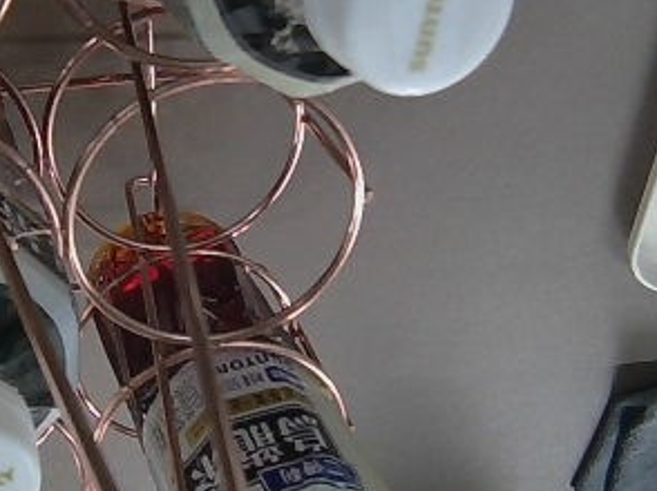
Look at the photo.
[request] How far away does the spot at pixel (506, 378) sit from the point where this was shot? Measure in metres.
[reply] The spot at pixel (506, 378) sits about 0.56 m away.
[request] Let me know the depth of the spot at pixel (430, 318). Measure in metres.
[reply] Maybe 0.52 m.
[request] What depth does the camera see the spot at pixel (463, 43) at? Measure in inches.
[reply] 7 in or so.
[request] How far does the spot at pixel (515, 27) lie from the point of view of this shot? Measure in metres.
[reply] Its depth is about 0.42 m.
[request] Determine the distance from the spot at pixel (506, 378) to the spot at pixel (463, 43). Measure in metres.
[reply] Somewhere around 0.41 m.
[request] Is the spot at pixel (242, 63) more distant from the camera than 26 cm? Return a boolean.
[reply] False
